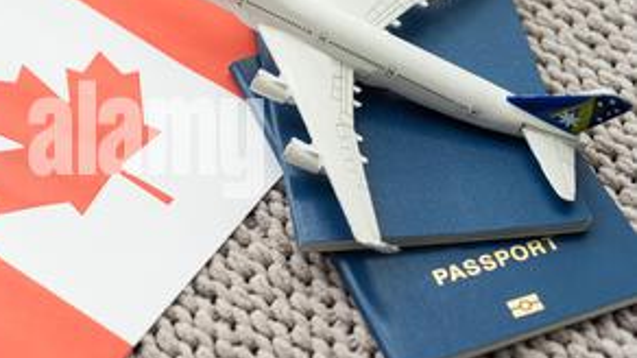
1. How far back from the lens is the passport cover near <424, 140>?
21.1 inches.
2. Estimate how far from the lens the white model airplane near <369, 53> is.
21.0 inches.
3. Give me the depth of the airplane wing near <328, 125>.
20.6 inches.
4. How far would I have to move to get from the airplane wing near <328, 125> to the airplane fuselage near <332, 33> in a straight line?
1.2 inches.
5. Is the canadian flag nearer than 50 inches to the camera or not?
Yes.
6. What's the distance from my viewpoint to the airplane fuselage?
21.0 inches.
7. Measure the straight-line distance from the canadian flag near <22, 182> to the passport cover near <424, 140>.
5.0 inches.
